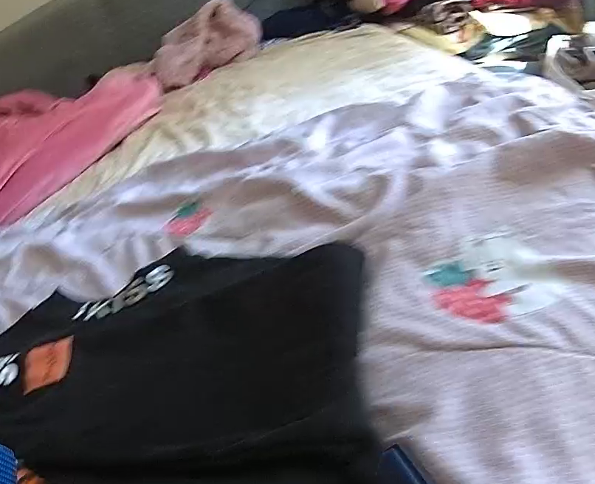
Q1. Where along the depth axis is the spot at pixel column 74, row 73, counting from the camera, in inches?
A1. 71.0 inches.

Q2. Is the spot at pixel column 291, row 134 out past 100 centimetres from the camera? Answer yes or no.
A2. no

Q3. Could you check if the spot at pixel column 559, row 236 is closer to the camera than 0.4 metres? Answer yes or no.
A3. yes

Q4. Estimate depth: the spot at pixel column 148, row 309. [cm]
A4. 33.4 centimetres or so.

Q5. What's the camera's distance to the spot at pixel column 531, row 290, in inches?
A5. I'd say 10.2 inches.

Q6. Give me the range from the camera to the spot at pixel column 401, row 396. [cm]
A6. Depth: 21.9 centimetres.

